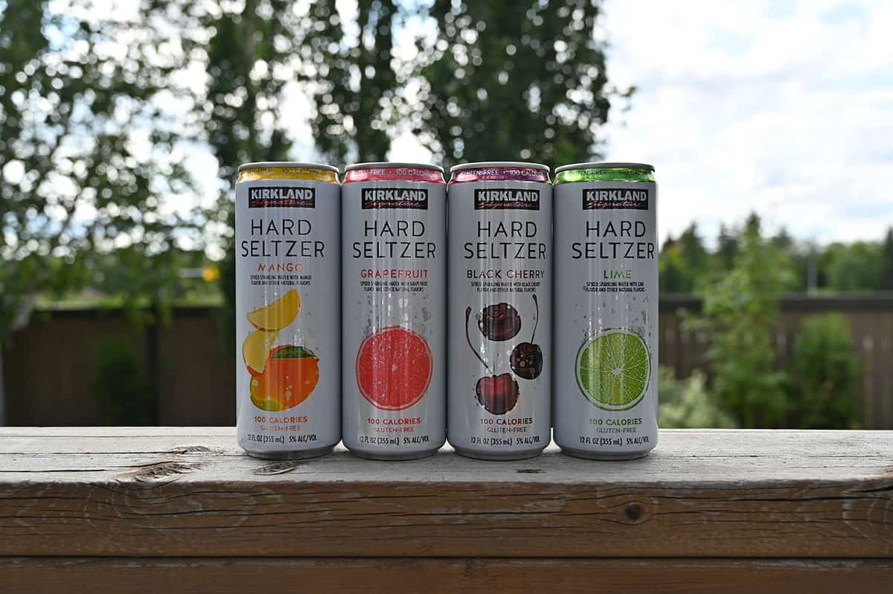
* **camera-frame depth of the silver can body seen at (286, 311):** 0.582 metres
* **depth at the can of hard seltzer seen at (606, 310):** 0.579 metres
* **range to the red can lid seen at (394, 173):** 0.577 metres
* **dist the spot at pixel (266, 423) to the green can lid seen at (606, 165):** 0.230 metres
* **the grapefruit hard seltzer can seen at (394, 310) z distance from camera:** 0.578 metres
